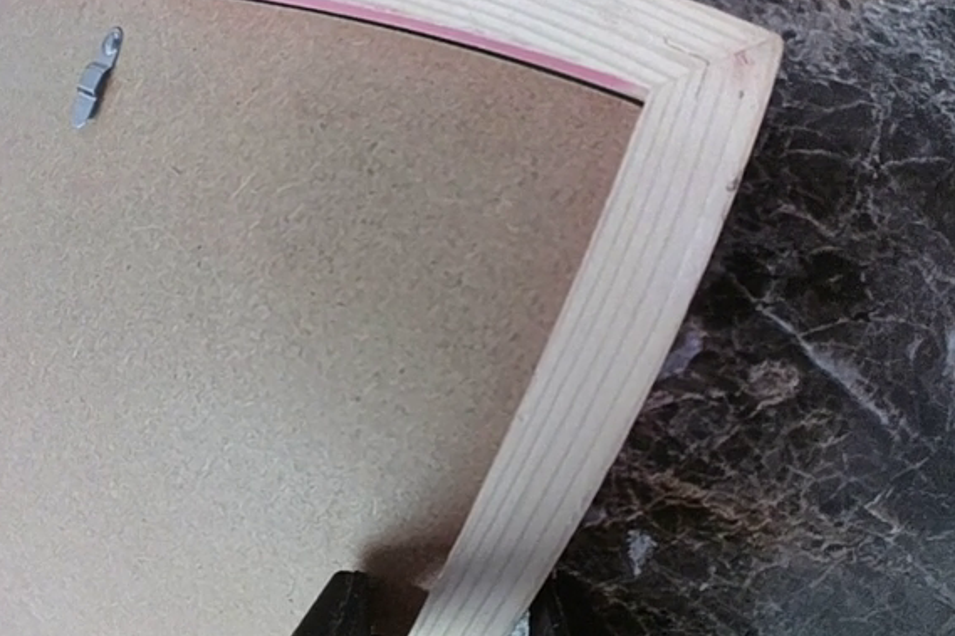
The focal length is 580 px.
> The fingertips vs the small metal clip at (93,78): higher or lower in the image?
lower
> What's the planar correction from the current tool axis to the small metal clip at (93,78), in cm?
left 8.4 cm, up 8.8 cm
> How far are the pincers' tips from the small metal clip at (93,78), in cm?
around 13.5 cm
